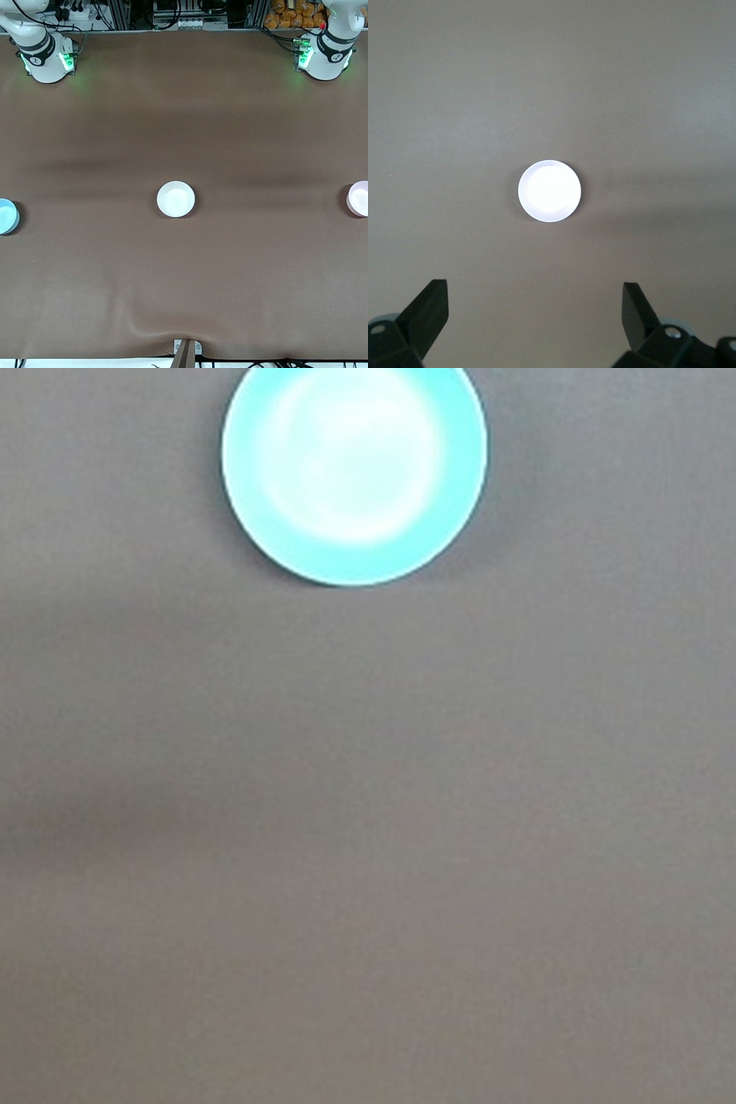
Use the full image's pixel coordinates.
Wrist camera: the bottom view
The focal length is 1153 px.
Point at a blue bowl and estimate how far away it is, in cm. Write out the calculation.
Pixel: (354, 449)
Edges: (220, 451), (487, 451)
Apparent size = 487 - 220 = 267 px
Real size ≈ 12.6 cm
Depth = focal length · real size / apparent size = 1153 · 12.6 / 267 = 54.4 cm
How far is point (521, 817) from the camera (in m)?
0.602
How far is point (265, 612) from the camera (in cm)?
58.1
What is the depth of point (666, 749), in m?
0.588
